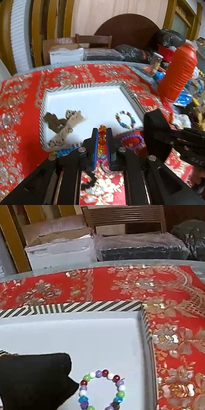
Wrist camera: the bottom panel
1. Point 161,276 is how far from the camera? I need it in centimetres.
Depth: 55.6 cm.
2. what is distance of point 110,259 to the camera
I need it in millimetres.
That's 724 mm.
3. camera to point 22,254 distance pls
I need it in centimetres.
I'd say 114.3 cm.
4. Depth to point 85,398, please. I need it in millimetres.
I'd estimate 240 mm.
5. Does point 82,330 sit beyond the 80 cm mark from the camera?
Nope.
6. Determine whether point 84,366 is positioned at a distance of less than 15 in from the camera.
Yep.
